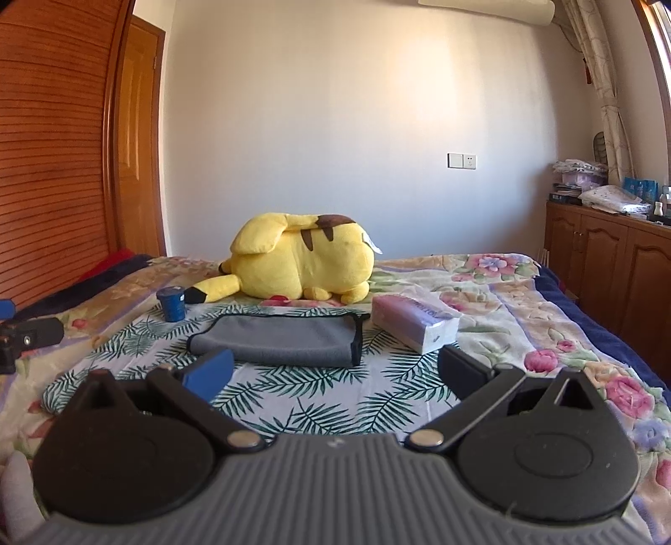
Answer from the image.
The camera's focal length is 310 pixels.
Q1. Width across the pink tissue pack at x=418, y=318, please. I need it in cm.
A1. The pink tissue pack at x=418, y=318: about 10.4 centimeters.

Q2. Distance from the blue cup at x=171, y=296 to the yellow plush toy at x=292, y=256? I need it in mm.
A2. Approximately 323 millimeters.

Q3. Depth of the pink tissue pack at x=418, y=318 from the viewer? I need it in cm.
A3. About 50.4 centimeters from the camera.

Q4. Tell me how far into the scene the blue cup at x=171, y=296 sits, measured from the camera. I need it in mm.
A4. Estimated at 601 millimeters.

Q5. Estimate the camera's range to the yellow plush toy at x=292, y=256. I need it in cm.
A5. The yellow plush toy at x=292, y=256 sits about 79.3 centimeters away.

